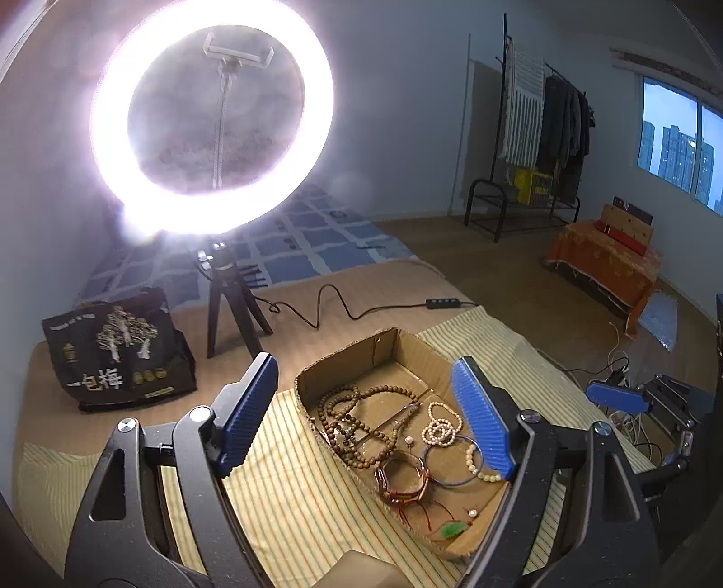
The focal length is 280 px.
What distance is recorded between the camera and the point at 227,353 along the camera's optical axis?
39.8 cm

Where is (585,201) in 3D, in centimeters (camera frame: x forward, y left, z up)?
(212.2, -234.2, 88.6)

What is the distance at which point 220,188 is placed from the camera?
25.1 centimetres

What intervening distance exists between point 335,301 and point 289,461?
32.1cm

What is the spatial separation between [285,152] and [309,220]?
692 millimetres

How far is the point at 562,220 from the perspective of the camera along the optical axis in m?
2.497

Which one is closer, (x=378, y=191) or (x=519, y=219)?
(x=378, y=191)

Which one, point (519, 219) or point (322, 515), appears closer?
point (322, 515)

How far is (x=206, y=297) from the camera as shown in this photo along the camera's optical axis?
1.733ft

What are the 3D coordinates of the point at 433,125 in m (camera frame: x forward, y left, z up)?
(1.691, -0.502, 1.130)

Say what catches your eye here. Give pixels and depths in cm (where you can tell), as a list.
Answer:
- cardboard box [343, 362]: 33.9 cm
- striped mat [289, 497]: 22.2 cm
- coiled white bead string [440, 429]
- blue bangle [447, 461]
- red corded bracelet [404, 479]
- brown bead strand [356, 420]

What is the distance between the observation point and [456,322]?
482mm

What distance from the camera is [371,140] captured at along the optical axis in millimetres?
1590

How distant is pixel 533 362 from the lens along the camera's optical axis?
40.2 cm

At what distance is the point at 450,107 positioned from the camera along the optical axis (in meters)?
1.654

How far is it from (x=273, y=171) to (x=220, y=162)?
2.43 inches

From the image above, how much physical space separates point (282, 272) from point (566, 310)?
4.239 ft

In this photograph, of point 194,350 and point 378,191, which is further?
point 378,191
